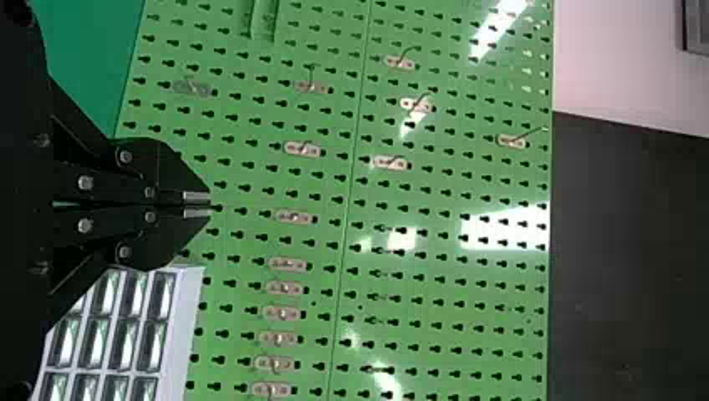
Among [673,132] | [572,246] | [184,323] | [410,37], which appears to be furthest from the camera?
[673,132]

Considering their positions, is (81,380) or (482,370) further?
(482,370)

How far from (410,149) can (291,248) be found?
349mm

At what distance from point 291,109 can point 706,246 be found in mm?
1191

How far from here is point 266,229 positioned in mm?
757

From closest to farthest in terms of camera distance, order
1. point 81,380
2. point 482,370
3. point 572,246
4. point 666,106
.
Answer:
point 81,380
point 482,370
point 572,246
point 666,106

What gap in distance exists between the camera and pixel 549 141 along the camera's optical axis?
903 millimetres

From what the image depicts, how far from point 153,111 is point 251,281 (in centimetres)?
41.4

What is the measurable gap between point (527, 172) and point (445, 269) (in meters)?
0.320

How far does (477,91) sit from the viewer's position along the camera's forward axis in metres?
0.890

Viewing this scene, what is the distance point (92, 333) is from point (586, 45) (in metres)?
1.429

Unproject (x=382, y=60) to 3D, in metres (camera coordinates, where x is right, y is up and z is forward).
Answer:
(0.068, 0.339, 0.858)

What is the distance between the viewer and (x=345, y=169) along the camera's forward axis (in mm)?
804

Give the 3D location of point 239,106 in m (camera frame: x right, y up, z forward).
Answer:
(-0.248, 0.212, 0.786)

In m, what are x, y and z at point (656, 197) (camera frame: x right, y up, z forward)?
(0.846, 0.014, 0.998)

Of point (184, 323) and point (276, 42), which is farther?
point (276, 42)

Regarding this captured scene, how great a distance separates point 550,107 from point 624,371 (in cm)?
70.7

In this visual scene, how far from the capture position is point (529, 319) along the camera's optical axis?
828 millimetres

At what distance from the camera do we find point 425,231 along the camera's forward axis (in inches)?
32.65

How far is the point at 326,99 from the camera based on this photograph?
82.1 cm

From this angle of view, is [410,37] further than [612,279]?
No

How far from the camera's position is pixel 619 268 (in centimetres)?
95.4

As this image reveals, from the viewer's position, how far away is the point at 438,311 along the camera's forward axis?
2.610 ft
